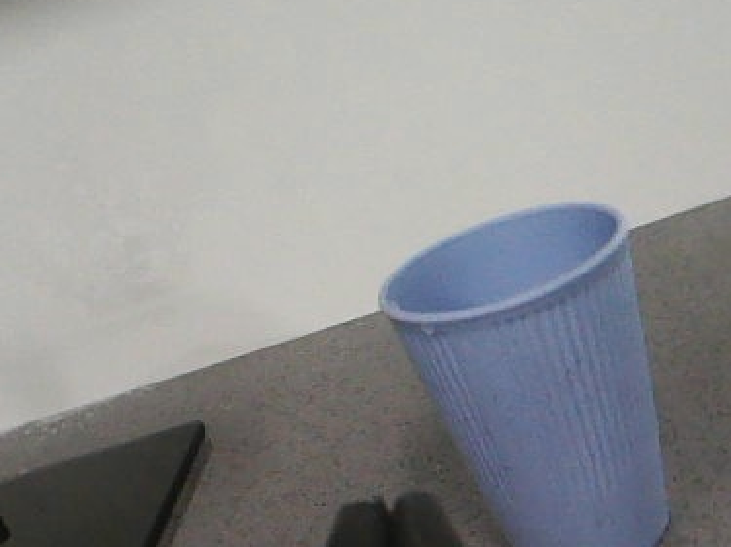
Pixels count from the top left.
The image puts the spot at (552,470) at a depth of 29.2 centimetres.
The image puts the spot at (537,438) at a depth of 28.7 centimetres.
The image puts the spot at (215,460) at a depth of 50.0 centimetres.
The image puts the pale blue ribbed cup @ (537,390) at a depth of 27.9 centimetres.
The image puts the spot at (634,485) at a depth of 30.2 centimetres.
The image puts the spot at (334,90) at a depth of 56.8 centimetres.
